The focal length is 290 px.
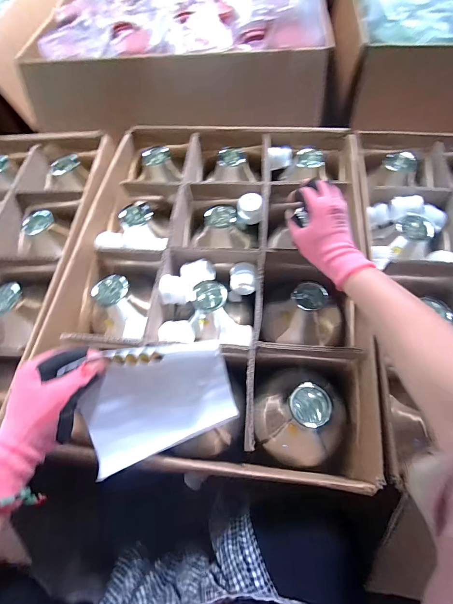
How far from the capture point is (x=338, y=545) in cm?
35.8

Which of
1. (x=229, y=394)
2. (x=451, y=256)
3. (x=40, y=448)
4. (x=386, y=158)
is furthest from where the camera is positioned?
(x=386, y=158)

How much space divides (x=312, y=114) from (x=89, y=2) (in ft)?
1.924

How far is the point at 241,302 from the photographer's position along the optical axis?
47.7cm

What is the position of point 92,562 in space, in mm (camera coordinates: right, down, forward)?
(-270, 525, 590)

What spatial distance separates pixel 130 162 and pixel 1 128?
0.399m

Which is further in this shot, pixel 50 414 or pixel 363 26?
pixel 363 26

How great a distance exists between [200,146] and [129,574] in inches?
28.81

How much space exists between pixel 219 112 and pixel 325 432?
2.348 ft

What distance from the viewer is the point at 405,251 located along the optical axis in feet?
1.598

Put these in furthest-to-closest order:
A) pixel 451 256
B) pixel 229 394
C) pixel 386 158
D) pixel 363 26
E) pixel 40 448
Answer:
pixel 363 26 → pixel 386 158 → pixel 451 256 → pixel 229 394 → pixel 40 448

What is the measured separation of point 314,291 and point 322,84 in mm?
464

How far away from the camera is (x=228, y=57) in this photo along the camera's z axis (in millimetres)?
620

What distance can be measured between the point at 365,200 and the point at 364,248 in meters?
0.094

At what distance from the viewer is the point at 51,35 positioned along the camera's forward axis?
647mm

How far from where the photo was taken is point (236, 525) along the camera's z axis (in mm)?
398

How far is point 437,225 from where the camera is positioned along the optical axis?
48.4 cm

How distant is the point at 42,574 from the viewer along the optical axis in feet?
1.814

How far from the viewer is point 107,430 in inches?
12.61

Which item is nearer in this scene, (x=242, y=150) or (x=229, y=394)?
(x=229, y=394)

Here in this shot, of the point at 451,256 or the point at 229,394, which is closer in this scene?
the point at 229,394

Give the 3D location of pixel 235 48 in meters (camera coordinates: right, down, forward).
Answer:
(0.019, -0.528, 0.610)

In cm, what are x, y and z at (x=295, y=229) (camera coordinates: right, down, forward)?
(9.1, -9.5, 38.5)
